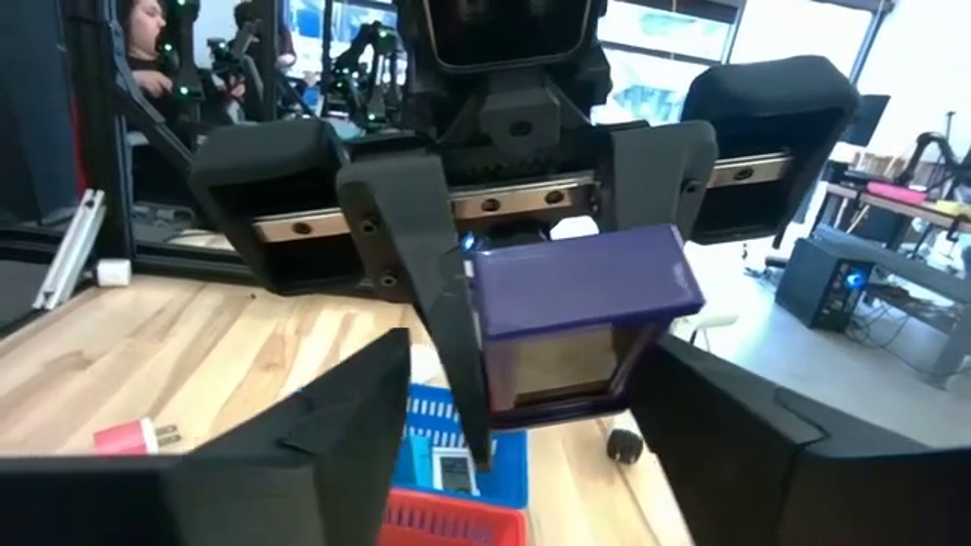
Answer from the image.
> The gripper must shift which way to line up with the red basket at (430, 520), left or right? Tell me briefly.
Pretty sure it's left.
> Along the tool's pointing axis, how far past the tip is the red basket at (430, 520)? A rough figure will do. Tell me briefly.
138 mm in the pointing direction.
> the move, not forward, that aims the claw at the blue basket at (433, 416)? A rough figure will do. Tell me briefly.
The move is 53 mm to the left and 210 mm down.
